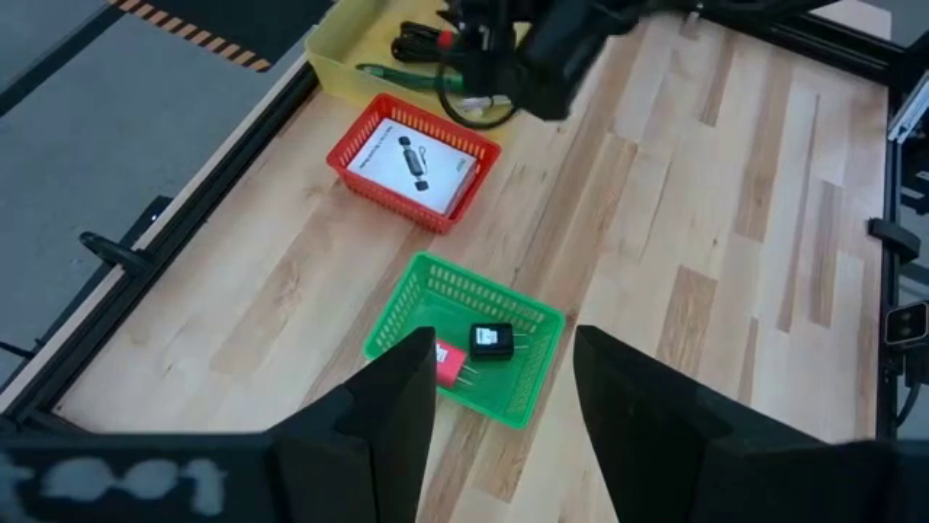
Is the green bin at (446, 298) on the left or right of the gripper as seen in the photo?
left
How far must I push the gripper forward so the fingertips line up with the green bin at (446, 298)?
approximately 13.6in
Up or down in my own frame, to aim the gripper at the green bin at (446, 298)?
down
